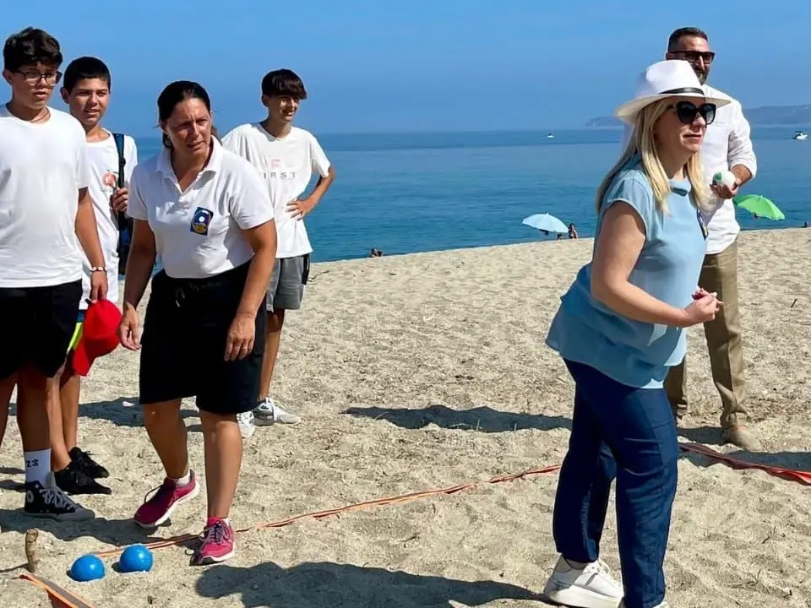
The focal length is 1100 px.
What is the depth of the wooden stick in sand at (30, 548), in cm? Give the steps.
Edge pixels: (32, 528), (31, 572)
Real span ≈ 16.1 cm
Span in pixels = √((32 - 31)² + (572 - 528)²) = 44 px
Depth = focal length × real span / span in pixels = 1100 × 16.1 / 44 = 402.5 cm
